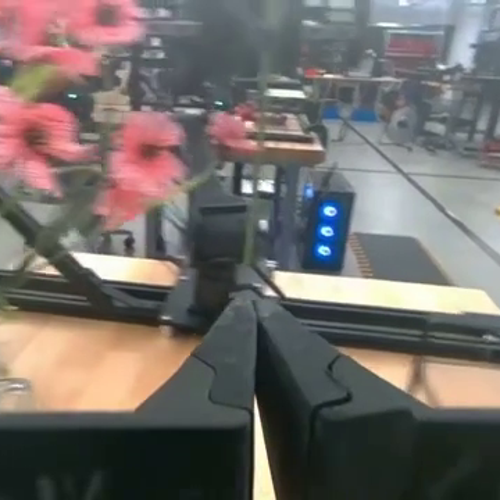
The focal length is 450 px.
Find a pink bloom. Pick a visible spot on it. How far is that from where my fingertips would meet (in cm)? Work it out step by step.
Where the fingertips would meet: at (255, 324), depth ≈ 10.9 cm
Pink bloom: at (99, 32), depth ≈ 18.4 cm
Forward = object depth - fingertip depth = 18.4 - 10.9 = 7.5 cm
Right of the fingertips ≈ -5.7 cm
Down from the fingertips ≈ -10.7 cm
Distance = sqrt(forward^2 + right^2 + down^2) = sqrt(7.5^2 + (-5.7)^2 + (-10.7)^2) = 14.3 cm
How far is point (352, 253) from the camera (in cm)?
275.3
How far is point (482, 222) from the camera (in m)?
3.31
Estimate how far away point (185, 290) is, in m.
0.60
